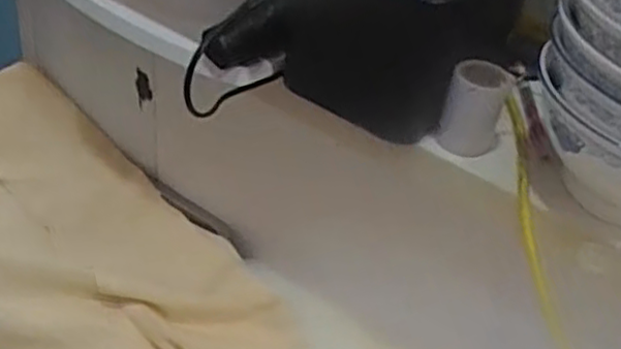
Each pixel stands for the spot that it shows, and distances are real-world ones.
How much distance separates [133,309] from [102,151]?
0.26m

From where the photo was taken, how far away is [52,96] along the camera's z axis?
86.4 cm

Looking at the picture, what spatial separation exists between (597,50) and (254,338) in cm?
40.9

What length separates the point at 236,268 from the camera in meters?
0.74

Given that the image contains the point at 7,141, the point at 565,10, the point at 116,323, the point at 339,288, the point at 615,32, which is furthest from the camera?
the point at 7,141

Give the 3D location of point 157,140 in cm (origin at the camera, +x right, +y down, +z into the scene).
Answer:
(-17.3, -3.8, 82.3)

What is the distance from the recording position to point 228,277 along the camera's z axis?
2.371 feet

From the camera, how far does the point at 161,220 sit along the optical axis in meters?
0.79

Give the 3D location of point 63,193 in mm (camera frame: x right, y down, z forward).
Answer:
(-271, 21, 800)

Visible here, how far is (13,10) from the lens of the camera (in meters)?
0.91

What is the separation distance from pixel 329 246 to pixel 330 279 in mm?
38

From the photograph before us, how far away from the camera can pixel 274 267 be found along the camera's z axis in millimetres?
760

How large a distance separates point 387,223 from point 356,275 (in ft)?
0.26

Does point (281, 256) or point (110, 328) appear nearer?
point (110, 328)

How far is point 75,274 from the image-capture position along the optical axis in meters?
0.67

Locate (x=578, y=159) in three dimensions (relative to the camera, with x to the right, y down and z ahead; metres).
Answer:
(0.183, -0.010, 0.494)

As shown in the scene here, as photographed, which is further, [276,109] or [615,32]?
[276,109]

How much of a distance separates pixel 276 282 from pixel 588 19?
16.14 inches

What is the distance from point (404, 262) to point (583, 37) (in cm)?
28.7

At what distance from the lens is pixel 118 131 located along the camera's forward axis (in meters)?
0.85

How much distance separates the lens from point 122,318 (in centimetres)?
66.3

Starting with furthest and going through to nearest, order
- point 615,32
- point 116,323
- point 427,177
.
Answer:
1. point 116,323
2. point 427,177
3. point 615,32

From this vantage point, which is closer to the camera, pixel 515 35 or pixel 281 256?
pixel 515 35
